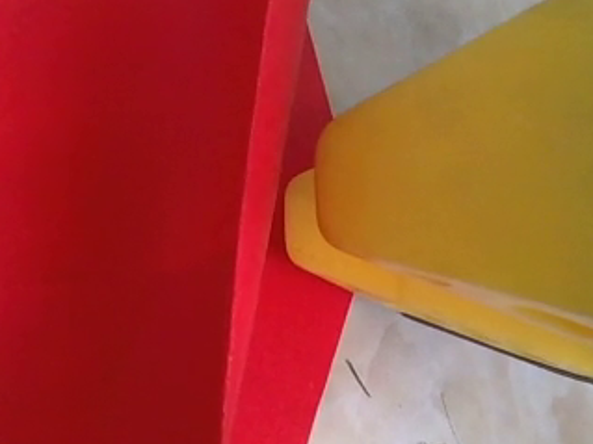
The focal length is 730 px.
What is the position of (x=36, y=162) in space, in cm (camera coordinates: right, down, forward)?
(-3.7, -0.9, 10.2)

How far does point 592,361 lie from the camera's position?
0.410 feet

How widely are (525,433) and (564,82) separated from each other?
163 mm

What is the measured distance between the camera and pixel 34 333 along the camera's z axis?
3.78 inches

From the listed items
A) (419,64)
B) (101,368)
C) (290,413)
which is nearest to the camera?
(101,368)

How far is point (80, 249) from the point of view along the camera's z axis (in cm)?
10.4

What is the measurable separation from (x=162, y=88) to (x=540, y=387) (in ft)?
0.507

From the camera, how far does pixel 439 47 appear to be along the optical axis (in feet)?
0.726

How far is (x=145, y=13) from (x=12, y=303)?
53 millimetres

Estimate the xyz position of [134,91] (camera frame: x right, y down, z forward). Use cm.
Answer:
(-2.6, -2.1, 11.6)

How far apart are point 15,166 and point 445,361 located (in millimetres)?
119

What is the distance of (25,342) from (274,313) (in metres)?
0.051

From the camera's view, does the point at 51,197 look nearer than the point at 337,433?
Yes

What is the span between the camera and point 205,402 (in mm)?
109

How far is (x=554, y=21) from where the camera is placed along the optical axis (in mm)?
67

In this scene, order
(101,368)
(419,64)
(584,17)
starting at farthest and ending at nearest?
1. (419,64)
2. (101,368)
3. (584,17)

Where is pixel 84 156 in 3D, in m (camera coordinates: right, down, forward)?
(-0.032, -0.010, 0.108)

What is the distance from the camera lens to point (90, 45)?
0.370ft

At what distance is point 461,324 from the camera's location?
0.119 metres

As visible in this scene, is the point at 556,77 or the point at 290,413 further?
the point at 290,413

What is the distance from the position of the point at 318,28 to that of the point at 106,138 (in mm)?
78

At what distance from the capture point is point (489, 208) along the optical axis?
0.072 meters
